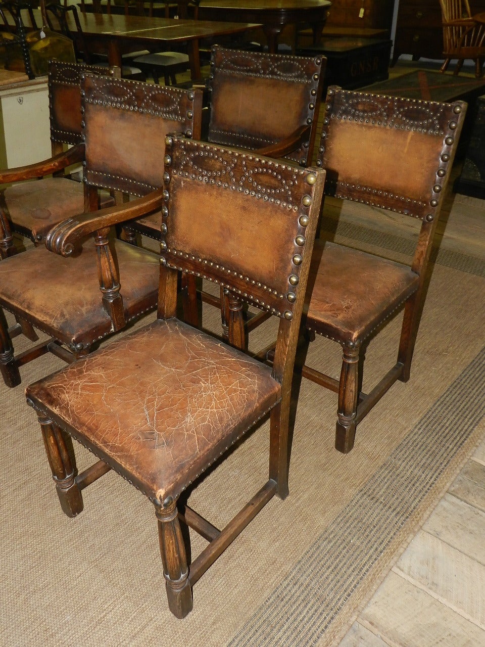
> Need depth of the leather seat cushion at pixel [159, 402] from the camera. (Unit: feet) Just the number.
6.2
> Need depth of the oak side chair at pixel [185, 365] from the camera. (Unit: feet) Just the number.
6.6
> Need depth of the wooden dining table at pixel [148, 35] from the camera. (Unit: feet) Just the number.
15.6
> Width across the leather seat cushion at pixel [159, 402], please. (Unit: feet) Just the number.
1.3
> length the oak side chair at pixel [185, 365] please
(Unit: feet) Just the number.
3.5
